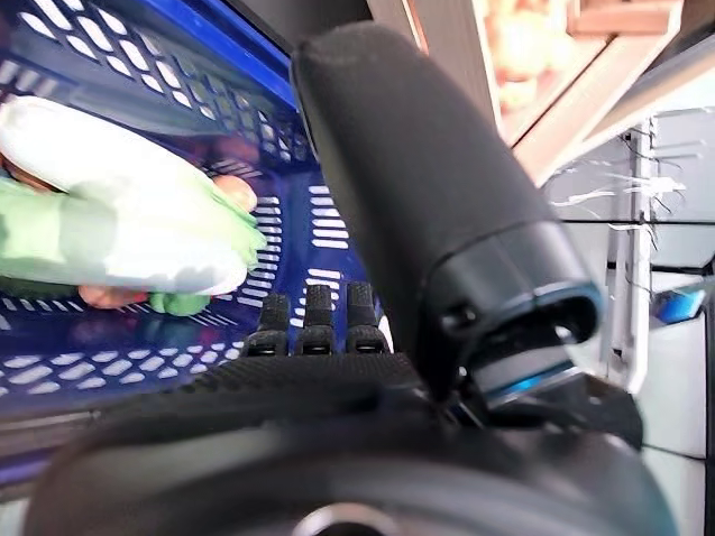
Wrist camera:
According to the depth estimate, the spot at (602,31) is 478 millimetres from the camera.
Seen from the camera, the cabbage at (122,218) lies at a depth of 353 millimetres.
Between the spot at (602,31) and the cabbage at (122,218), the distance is 671 millimetres.
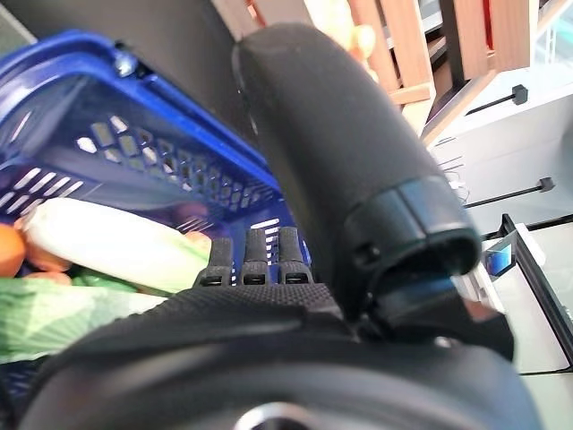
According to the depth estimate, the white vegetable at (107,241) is 352 millimetres from the camera.
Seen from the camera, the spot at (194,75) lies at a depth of 440 millimetres.
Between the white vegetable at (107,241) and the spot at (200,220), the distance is 165 millimetres.
